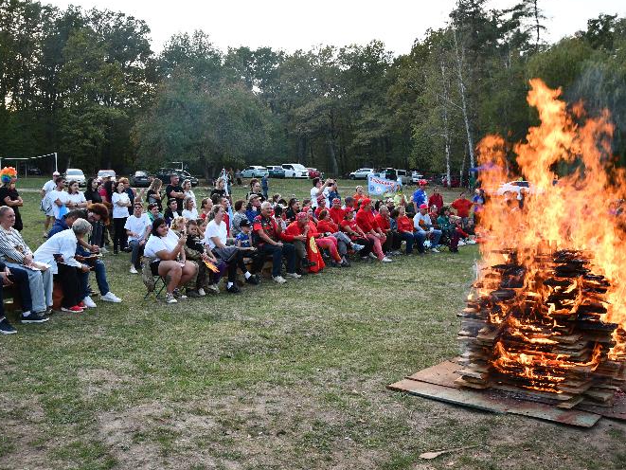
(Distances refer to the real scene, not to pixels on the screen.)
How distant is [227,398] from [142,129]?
43.0 meters

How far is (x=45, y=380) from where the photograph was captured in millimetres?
6485

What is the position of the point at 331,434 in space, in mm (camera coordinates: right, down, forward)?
(153, 1620, 5403)

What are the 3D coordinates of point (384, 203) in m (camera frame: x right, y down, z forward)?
(1.97, -0.87, 18.22)

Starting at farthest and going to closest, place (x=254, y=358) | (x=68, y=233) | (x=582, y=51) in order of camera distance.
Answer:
(x=582, y=51) → (x=68, y=233) → (x=254, y=358)

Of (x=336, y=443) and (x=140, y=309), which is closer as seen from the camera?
(x=336, y=443)

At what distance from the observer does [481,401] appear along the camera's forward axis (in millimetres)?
6162

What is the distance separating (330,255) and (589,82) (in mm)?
16552

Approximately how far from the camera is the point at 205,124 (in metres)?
45.2

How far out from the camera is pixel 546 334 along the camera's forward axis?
630cm

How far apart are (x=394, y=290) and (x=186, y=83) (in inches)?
1450

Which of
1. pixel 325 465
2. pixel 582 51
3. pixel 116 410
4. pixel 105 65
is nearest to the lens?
pixel 325 465

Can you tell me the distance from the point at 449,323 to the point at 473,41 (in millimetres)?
40519

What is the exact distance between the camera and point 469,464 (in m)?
4.90

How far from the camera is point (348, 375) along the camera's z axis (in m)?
6.91

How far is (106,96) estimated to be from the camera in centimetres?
5778

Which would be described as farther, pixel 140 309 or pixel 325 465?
pixel 140 309

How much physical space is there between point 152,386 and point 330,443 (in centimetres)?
207

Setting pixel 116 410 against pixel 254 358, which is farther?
pixel 254 358

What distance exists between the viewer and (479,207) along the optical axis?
20.3m

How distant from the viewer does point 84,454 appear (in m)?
4.89

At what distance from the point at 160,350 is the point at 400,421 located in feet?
10.5

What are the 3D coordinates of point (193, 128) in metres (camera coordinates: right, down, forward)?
(-8.20, -7.32, 45.43)
